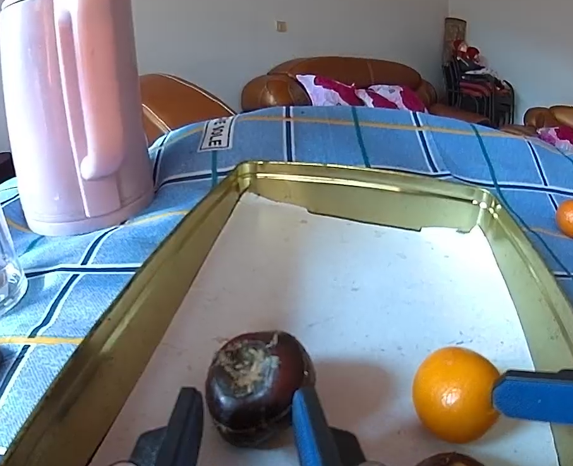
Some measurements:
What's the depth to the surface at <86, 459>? Roughly 11.1 centimetres.
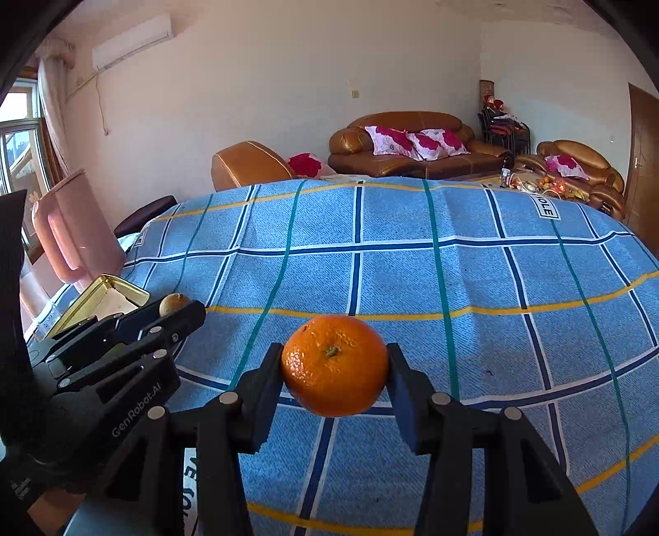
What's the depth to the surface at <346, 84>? Roughly 207.3 centimetres.
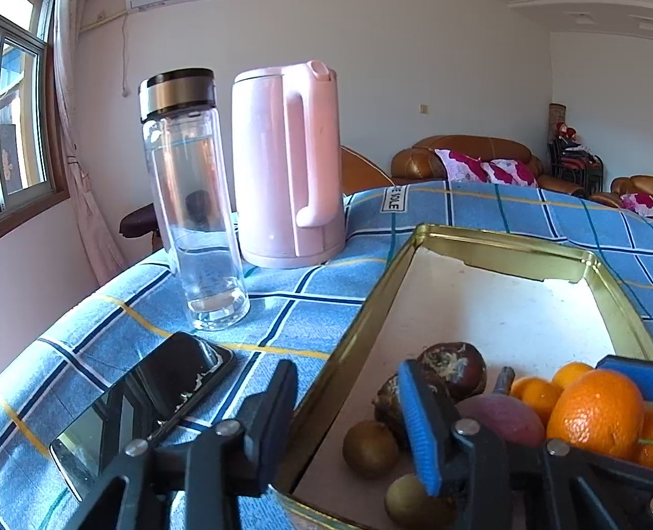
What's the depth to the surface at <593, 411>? Roughly 6.7 centimetres.
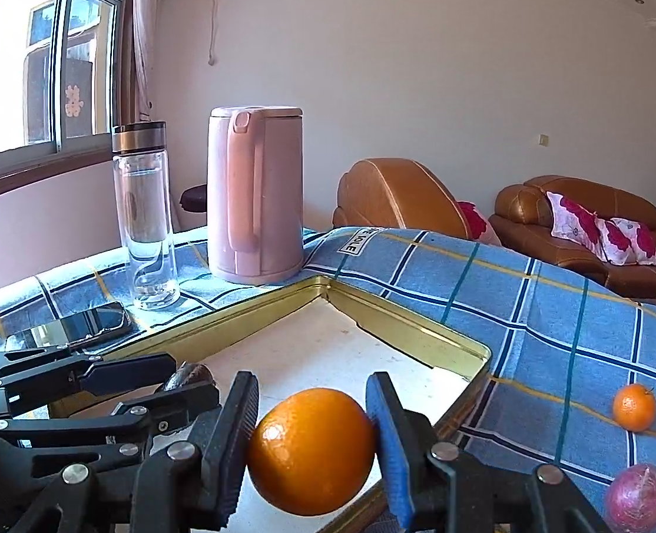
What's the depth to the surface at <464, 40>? Roughly 214.3 centimetres.
